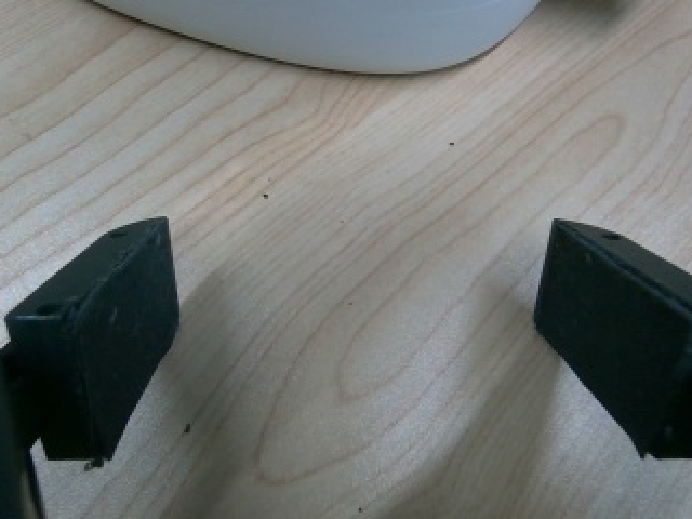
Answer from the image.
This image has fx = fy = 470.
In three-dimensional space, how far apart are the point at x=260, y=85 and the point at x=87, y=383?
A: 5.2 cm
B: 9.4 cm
B
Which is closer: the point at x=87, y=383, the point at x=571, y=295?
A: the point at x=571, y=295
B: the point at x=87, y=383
B
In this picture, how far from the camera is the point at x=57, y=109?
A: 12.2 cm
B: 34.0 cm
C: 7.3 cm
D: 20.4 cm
A
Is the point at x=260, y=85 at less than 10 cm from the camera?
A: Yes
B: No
B
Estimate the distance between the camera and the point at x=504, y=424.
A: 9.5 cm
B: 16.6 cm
A
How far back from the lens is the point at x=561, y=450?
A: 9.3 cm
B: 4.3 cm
A
